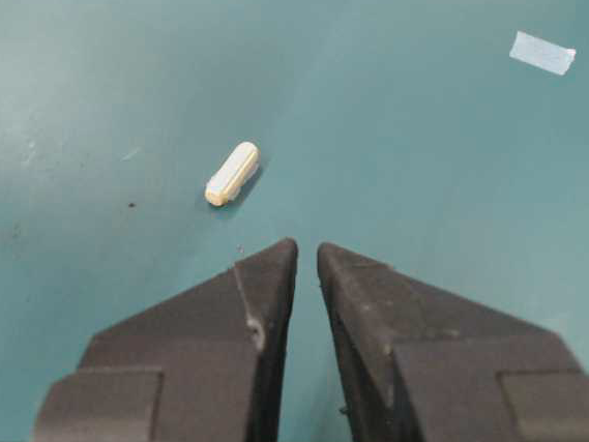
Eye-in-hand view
Query: What is the distance between the camera and point x=15, y=399?
Result: 186mm
Query: Estimate depth: the rod located at x=231, y=174.
Result: 227mm
Query: Camera distance of point x=198, y=193?
Result: 231mm
Query: Let me check the distance from the rod located at x=231, y=174 to point x=350, y=212.
Result: 43mm
Query: Distance of point x=459, y=161 from the lens?
Result: 253mm
Query: What distance is point x=394, y=236 from the camera at?
Result: 230mm
Query: depth from camera for point x=350, y=212
Result: 234mm
Query: I want to know how far point x=296, y=199 is from the camera.
Result: 234mm
